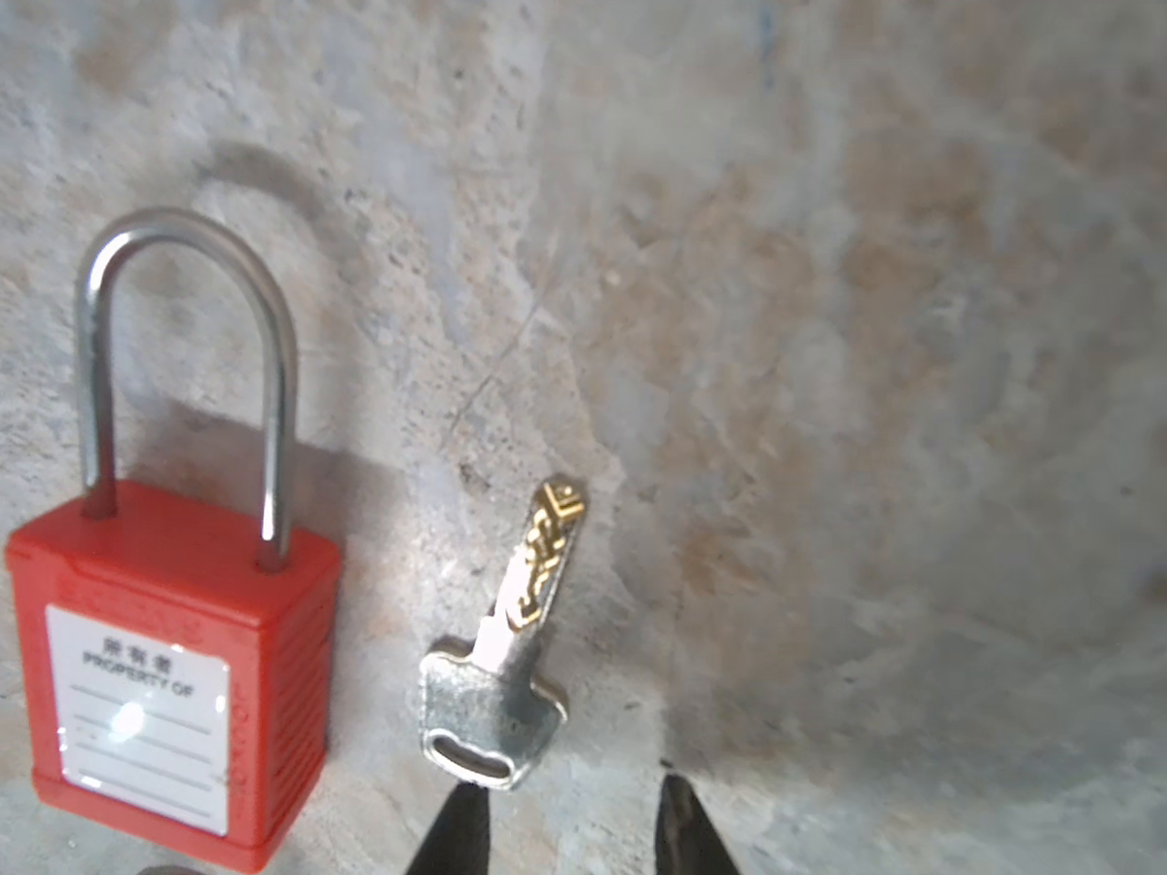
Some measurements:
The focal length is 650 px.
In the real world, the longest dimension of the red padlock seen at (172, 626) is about 8.7 centimetres.
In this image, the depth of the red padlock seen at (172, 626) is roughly 8.6 centimetres.
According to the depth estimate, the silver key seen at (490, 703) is 10.6 centimetres from the camera.
